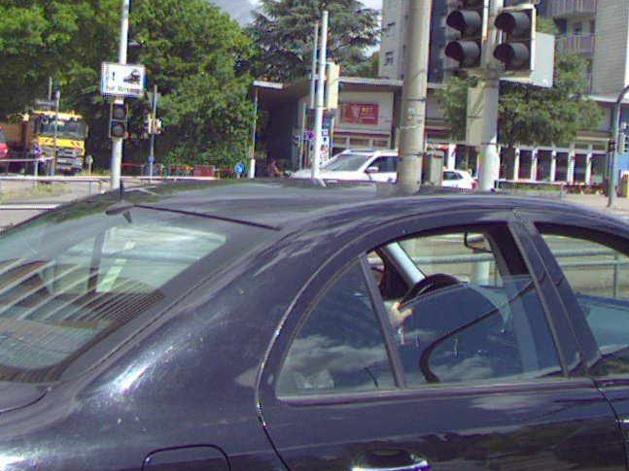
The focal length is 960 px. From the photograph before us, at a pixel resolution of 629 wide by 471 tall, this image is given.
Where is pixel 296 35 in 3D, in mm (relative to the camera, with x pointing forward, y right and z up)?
(79815, -1682, 15985)

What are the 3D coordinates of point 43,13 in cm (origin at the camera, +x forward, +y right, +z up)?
(2890, -849, 673)

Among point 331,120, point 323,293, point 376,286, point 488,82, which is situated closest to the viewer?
point 323,293

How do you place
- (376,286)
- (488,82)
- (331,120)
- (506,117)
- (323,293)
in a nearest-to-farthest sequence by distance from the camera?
1. (323,293)
2. (376,286)
3. (488,82)
4. (506,117)
5. (331,120)

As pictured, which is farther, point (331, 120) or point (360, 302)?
point (331, 120)

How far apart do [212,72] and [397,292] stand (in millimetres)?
58221

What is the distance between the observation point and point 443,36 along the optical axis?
9.12 meters

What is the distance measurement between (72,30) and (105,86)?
17962mm

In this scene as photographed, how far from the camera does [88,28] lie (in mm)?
33891

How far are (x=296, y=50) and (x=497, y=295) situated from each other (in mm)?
76527

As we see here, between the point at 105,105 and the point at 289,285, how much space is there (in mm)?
62443

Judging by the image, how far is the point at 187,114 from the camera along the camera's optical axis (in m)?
60.6

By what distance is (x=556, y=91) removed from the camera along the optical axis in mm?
53226

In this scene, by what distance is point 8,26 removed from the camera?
90.4 feet

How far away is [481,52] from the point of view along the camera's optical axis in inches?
368

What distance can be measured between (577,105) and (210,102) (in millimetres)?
20866

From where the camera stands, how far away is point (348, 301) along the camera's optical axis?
4.20m

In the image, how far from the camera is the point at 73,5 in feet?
96.3

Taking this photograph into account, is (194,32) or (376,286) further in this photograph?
(194,32)

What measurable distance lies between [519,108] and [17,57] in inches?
1183

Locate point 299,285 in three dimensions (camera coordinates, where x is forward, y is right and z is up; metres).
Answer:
(3.51, -0.06, -0.17)

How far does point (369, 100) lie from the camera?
61.6 m
